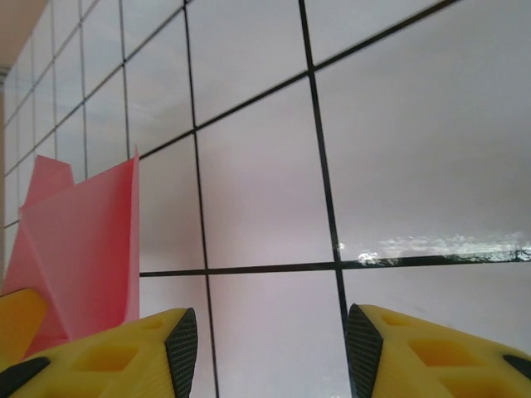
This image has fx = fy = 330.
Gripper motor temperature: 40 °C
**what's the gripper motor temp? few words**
40 °C

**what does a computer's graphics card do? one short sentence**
It renders the images and video shown on the display.

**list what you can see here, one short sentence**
White tiles with dark grout, a pinkish-red angular object with something yellow-orange by it, and yellow and black gripper fingers.

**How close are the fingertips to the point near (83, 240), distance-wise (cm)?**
12.6

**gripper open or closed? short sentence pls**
The gripper is open.

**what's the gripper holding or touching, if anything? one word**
Nothing

